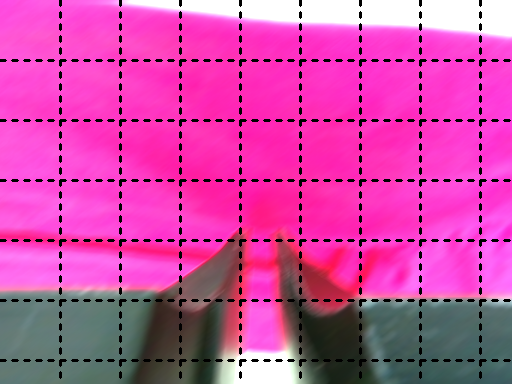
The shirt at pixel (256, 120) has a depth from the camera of 5.3 inches.
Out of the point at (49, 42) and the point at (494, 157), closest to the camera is the point at (49, 42).
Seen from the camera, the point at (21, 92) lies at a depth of 4.8 inches.
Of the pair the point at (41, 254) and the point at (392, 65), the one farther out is the point at (41, 254).
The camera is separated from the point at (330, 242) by 7.0 inches.
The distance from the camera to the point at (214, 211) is 6.4 inches.
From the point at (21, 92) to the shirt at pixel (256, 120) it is 3.7 inches.
